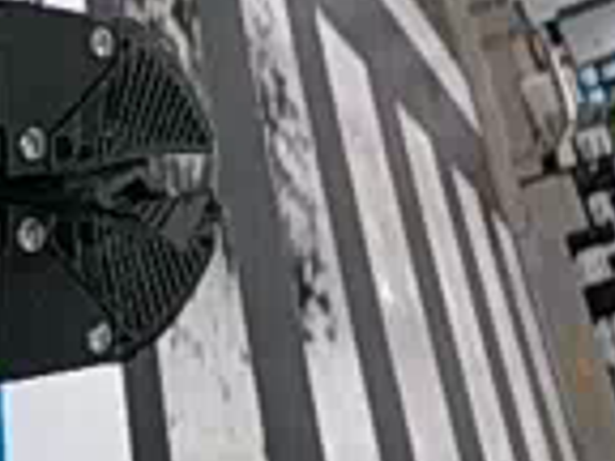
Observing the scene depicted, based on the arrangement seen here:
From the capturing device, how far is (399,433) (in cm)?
317.0

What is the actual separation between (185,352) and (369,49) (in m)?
2.80

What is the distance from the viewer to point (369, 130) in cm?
409.6

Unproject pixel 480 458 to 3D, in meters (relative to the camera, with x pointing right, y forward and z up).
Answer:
(0.750, 3.988, -0.987)

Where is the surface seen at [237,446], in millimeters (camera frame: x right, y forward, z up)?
(-145, 2194, -484)

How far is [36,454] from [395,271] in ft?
10.97

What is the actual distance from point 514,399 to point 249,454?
303.1cm

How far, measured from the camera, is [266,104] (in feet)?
10.10

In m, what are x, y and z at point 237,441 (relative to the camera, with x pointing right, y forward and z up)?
(-0.145, 2.199, -0.476)

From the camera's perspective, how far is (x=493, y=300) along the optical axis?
211.69 inches

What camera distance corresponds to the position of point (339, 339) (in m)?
2.96

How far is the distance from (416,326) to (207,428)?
69.37 inches

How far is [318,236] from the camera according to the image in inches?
122.29

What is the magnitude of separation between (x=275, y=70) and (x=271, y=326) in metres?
1.08

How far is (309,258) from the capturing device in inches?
116.90

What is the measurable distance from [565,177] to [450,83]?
1.23m

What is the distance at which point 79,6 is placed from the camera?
603mm

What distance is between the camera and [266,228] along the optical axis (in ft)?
9.01
